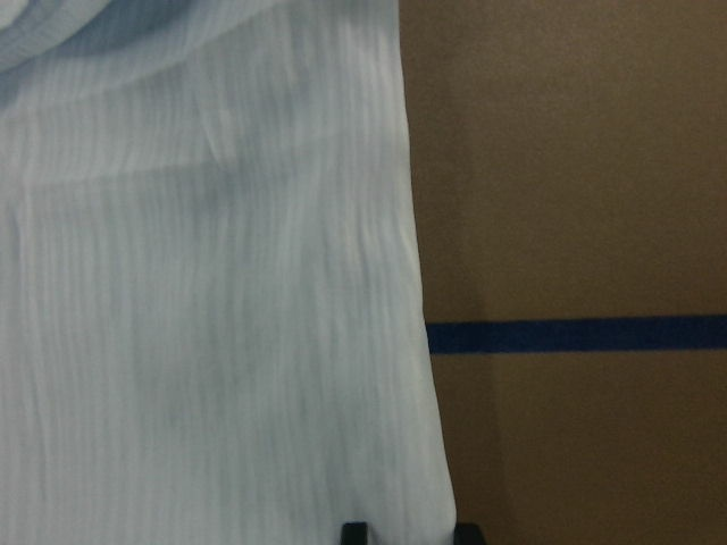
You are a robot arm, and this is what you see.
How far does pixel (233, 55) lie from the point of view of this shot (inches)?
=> 6.8in
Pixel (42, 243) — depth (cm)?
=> 18.2cm
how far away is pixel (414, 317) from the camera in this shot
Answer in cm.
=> 15.8cm
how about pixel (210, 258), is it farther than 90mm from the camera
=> yes
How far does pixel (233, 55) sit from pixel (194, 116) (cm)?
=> 2.4cm
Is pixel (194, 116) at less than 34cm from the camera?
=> yes
